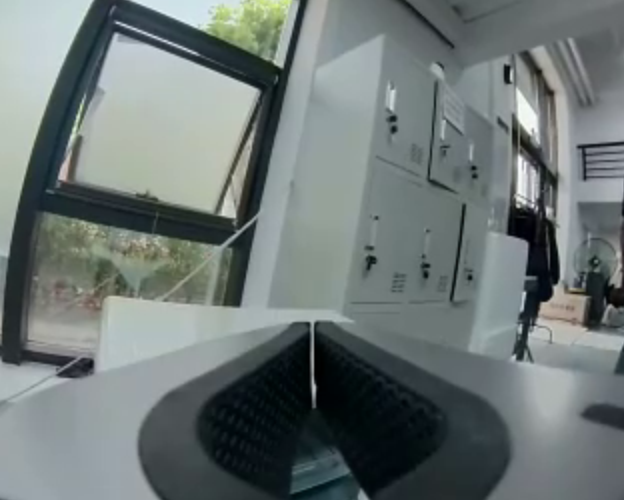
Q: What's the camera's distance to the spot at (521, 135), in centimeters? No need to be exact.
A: Close to 362 centimeters.
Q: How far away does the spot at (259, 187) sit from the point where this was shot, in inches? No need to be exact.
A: That's 55 inches.
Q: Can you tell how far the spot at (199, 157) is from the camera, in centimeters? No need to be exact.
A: Approximately 144 centimeters.
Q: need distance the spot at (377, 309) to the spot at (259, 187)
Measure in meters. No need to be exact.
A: Estimated: 0.80 meters.
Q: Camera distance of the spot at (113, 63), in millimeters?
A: Close to 1042 millimeters.
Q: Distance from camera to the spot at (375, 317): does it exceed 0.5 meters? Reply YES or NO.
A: YES
